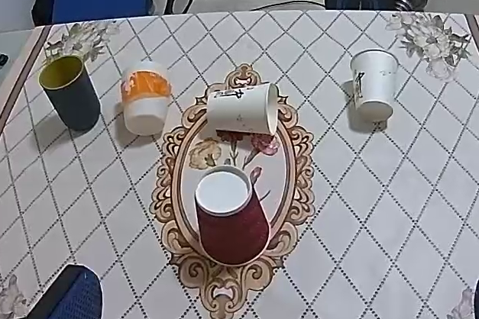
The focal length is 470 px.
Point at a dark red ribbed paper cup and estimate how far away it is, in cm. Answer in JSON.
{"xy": [232, 223], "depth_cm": 49.8}
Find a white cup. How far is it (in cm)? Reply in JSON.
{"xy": [372, 69], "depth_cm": 67.6}
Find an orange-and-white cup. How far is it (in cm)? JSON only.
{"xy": [147, 85], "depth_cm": 65.7}
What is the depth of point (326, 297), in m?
0.533
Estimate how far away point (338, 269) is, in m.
0.554
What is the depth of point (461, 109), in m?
0.706
